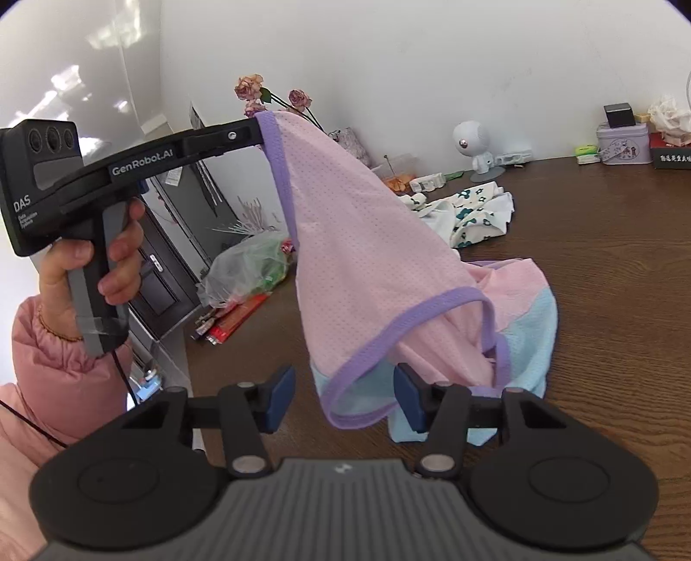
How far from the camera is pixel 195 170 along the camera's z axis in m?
2.969

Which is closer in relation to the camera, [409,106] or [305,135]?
[305,135]

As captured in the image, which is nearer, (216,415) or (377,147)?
(216,415)

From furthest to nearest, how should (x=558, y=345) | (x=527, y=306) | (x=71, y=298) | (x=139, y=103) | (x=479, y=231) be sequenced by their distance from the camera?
(x=139, y=103)
(x=479, y=231)
(x=527, y=306)
(x=558, y=345)
(x=71, y=298)

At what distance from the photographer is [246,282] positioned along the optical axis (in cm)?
75.0

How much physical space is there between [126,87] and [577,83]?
11.118ft

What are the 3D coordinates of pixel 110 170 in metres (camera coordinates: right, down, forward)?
(-0.126, -0.065, 0.129)

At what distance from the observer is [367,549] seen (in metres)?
0.036

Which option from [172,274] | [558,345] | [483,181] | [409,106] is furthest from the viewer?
[172,274]

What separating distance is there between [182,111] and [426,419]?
3.194 m

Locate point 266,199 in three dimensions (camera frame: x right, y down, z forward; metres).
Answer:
(-0.557, -0.657, 2.156)

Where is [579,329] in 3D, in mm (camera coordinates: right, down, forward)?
(191, 30, 213)

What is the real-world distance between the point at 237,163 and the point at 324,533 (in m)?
2.479

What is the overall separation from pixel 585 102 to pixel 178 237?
16.154 feet

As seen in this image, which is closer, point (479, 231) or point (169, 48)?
point (479, 231)

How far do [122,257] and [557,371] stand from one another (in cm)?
31.8

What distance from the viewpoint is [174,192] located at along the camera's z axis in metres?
2.909

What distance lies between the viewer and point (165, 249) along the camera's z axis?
4438mm

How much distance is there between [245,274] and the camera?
2.474ft

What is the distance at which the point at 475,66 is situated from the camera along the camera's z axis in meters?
0.525

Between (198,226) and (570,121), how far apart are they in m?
3.329

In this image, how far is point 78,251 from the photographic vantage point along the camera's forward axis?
15.1 centimetres

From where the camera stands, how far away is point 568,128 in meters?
0.463
